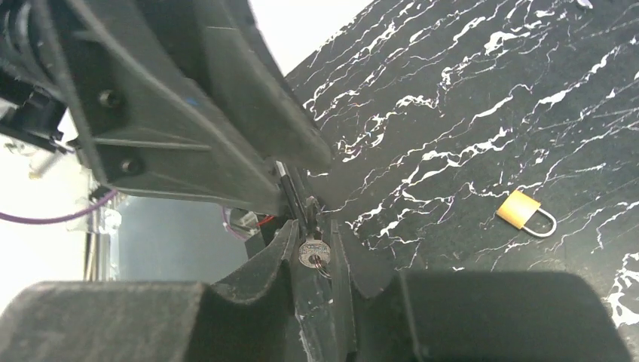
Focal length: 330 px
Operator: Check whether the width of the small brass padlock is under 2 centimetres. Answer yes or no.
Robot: No
